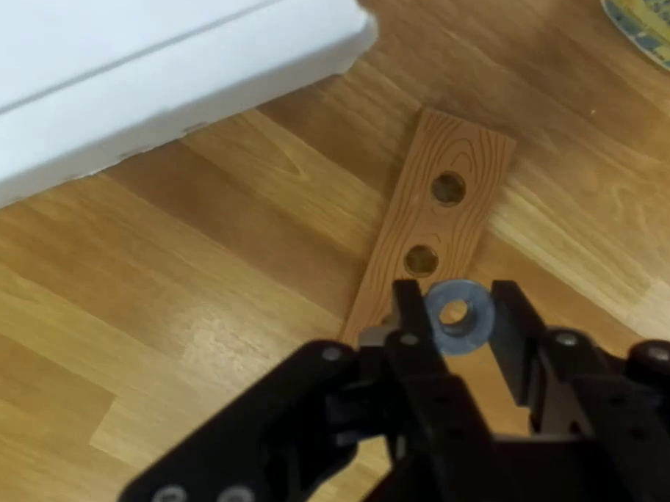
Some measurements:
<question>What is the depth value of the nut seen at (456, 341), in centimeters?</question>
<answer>16.9 cm</answer>
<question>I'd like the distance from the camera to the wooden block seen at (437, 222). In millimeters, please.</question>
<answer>216 mm</answer>
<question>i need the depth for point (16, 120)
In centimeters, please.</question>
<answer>10.0 cm</answer>
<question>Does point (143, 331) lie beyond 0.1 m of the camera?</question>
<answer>yes</answer>
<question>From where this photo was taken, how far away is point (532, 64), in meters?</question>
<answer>0.209 m</answer>
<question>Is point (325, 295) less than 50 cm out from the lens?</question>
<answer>yes</answer>
